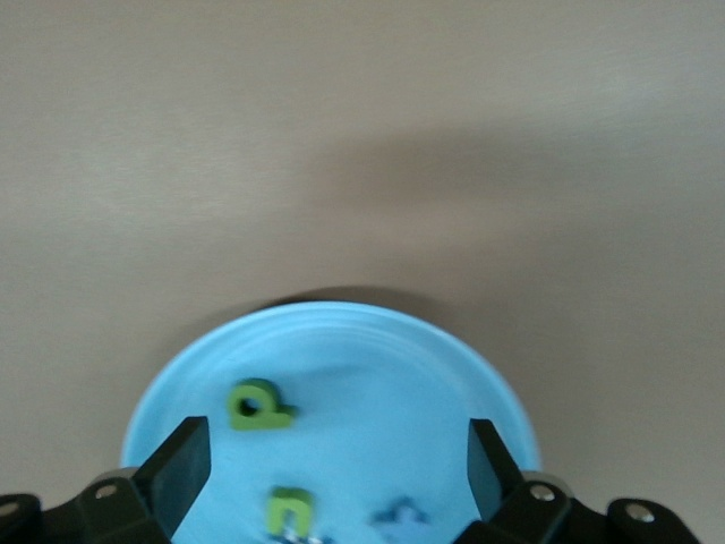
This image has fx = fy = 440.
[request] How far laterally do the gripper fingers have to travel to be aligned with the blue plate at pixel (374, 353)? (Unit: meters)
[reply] Roughly 0.014 m right for the blue plate at pixel (374, 353).
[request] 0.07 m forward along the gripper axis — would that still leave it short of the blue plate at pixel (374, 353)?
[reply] No
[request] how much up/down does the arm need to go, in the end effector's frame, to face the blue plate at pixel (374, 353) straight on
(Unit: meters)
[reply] That's 0.020 m up, gripper frame.
